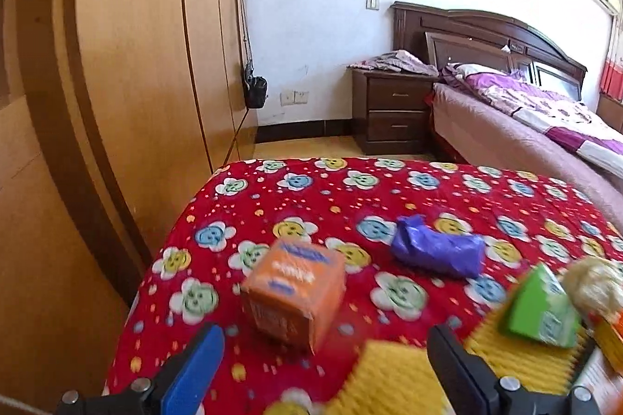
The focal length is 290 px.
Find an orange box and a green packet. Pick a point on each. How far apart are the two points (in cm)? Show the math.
Orange box: pixel (292, 294), depth: about 14.2 cm
Green packet: pixel (542, 312), depth: about 13.5 cm
Difference in the image plane: about 15.1 cm
Depth difference = 14.2 - 13.5 = 0.7 cm
Straight-line distance = sqrt(difference in the image plane^2 + depth difference^2) = sqrt(15.1^2 + 0.7^2) = 15.1 cm
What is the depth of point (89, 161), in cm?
23.5
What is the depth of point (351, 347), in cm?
16.7
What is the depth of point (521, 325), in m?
0.14
